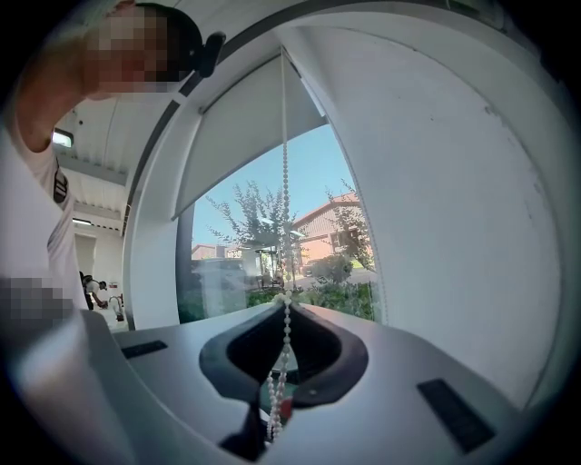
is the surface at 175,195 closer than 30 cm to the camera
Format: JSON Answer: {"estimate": false}
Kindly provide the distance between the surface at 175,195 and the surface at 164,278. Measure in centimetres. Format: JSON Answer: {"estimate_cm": 40.0}
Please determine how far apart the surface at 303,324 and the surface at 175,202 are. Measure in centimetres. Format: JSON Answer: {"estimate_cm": 76.1}
